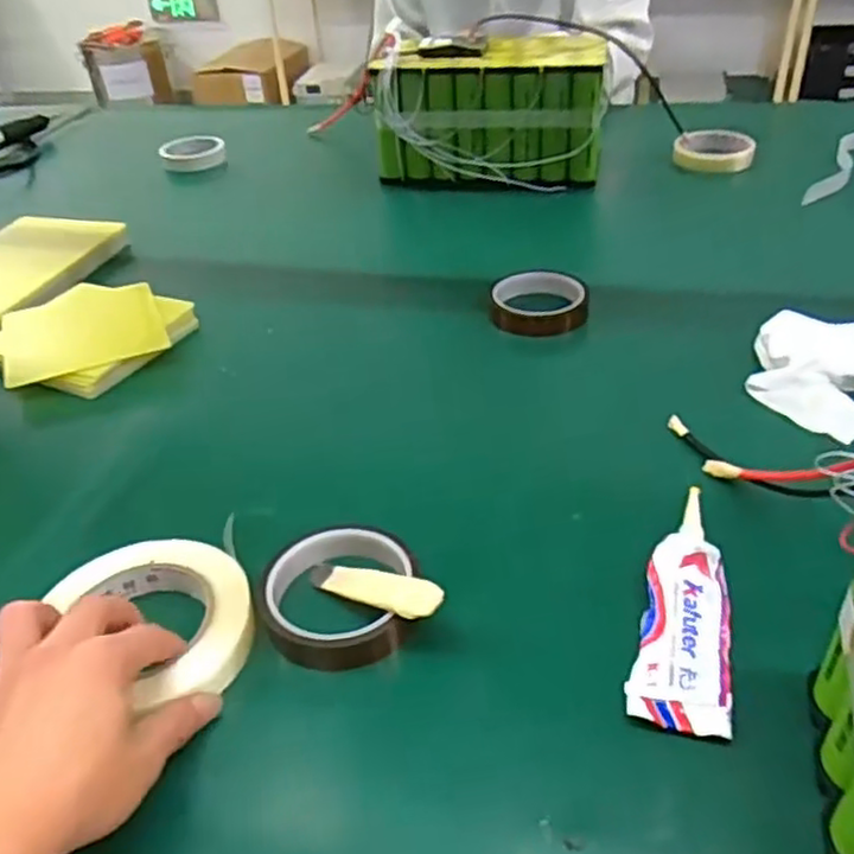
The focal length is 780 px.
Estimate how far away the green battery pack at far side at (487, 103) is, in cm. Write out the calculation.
Opposite edges: (374, 111), (606, 111)
Real size ≈ 29.6 cm
Apparent size = 606 - 374 = 232 px
Depth = focal length · real size / apparent size = 780 · 29.6 / 232 = 99.5 cm
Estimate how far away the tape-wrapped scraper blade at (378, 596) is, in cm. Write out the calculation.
Opposite edges: (310, 575), (442, 604)
Real size ≈ 7.8 cm
Apparent size = √((442 - 310)² + (604 - 575)²) = 135 px
Depth = focal length · real size / apparent size = 780 · 7.8 / 135 = 45.1 cm
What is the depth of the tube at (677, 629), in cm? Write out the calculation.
Opposite edges: (693, 486), (693, 737)
Real size ≈ 13.9 cm
Apparent size = 737 - 486 = 251 px
Depth = focal length · real size / apparent size = 780 · 13.9 / 251 = 43.2 cm
